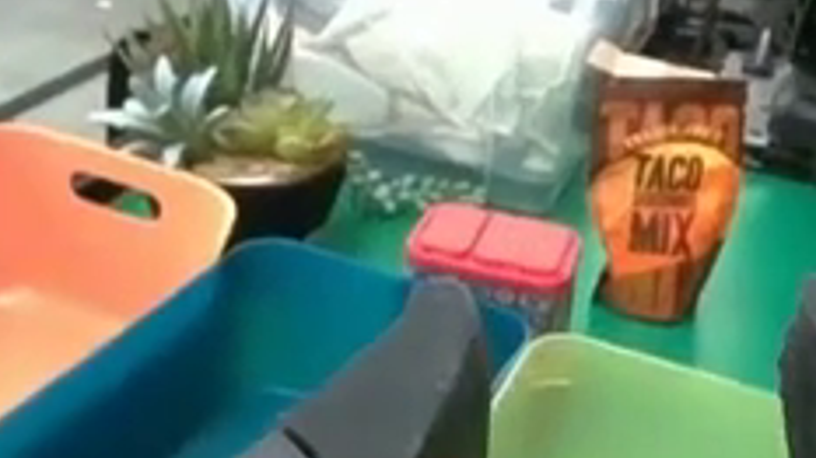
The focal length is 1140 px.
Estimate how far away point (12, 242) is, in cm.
51.7
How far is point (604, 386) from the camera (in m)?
0.438
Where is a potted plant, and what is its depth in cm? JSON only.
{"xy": [208, 117], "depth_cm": 54.3}
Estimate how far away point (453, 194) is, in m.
0.669
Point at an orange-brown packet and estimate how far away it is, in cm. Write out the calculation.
Location: (674, 113)
Edges: (649, 321), (677, 71)
Span in the image = sqrt((677 - 649)^2 + (321 - 71)^2) = 252 px
True span ≈ 12.9 cm
Depth = focal length * true span / span in the image = 1140 * 12.9 / 252 = 58.4 cm
